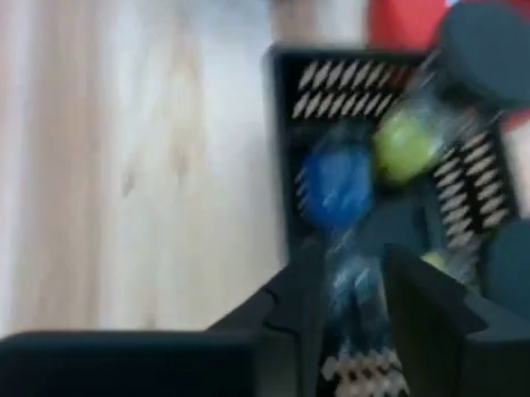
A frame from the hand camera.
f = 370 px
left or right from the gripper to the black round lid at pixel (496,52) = right
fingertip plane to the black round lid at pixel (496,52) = 3.7 centimeters
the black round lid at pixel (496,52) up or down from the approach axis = up
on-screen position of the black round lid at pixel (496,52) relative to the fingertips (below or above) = above
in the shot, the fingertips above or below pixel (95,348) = above
